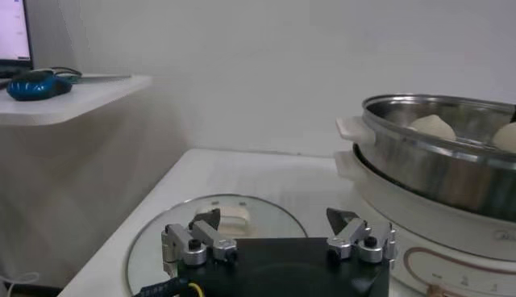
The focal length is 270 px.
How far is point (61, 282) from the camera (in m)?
1.07
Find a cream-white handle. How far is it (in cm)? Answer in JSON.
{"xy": [355, 131], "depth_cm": 37.1}
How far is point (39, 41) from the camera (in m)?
0.70
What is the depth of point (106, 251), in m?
0.41
